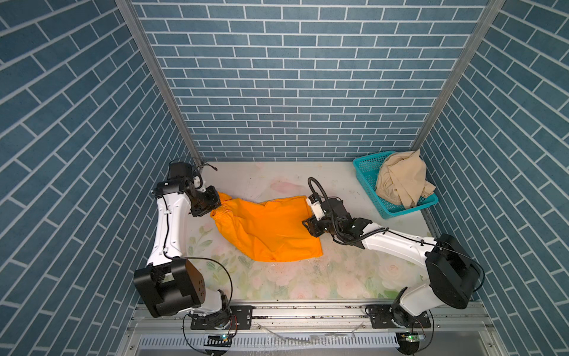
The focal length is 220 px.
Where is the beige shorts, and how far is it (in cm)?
(402, 176), 102.3 cm
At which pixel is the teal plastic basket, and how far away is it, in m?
(367, 167), 1.167 m
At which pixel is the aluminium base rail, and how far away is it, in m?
(462, 331), 0.772 m
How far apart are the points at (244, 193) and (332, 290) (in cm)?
59.9
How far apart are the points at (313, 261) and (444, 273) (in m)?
0.519
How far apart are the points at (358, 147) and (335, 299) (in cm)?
77.4
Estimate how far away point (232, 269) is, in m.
0.869
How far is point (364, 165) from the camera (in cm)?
115.6
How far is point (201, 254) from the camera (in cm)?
90.6
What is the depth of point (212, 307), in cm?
59.5
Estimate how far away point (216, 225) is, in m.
0.776
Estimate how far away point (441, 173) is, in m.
0.996
